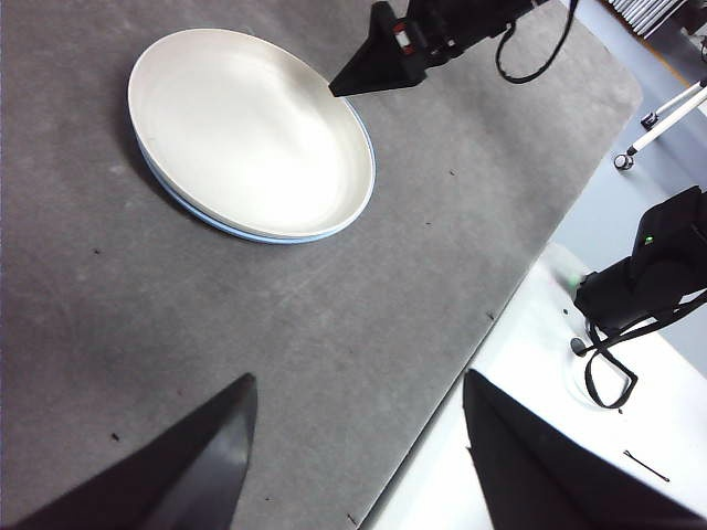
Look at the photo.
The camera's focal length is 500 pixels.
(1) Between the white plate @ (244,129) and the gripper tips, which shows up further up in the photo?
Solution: The white plate @ (244,129) is further up in the photo.
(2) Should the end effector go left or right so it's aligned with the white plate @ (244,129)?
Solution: Hmm, left.
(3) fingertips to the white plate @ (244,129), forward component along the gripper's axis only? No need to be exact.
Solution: The white plate @ (244,129) is 0.34 meters ahead.
